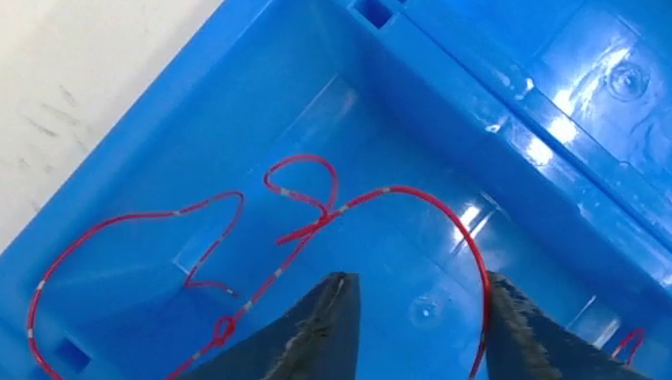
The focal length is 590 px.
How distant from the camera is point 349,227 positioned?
0.290 metres

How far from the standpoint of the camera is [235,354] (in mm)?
93

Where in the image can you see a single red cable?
(413, 192)

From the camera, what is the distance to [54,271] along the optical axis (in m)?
0.198

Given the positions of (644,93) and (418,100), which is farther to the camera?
(644,93)

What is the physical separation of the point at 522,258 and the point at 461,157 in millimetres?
69

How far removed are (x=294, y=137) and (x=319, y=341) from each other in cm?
20.3

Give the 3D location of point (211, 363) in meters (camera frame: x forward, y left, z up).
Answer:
(0.091, 0.018, -0.026)

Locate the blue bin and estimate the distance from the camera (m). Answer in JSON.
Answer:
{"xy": [644, 115], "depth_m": 0.273}

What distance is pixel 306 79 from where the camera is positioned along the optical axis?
0.853 ft

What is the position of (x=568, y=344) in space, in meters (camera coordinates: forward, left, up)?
(0.090, -0.038, -0.025)

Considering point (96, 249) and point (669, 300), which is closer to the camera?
point (669, 300)

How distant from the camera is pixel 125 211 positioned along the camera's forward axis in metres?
0.213

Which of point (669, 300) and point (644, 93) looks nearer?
point (669, 300)

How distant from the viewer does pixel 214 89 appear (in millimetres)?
202

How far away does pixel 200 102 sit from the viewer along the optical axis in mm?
201

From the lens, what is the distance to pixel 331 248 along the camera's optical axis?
11.46 inches

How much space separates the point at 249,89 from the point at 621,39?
18.4cm

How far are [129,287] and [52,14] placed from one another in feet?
0.531
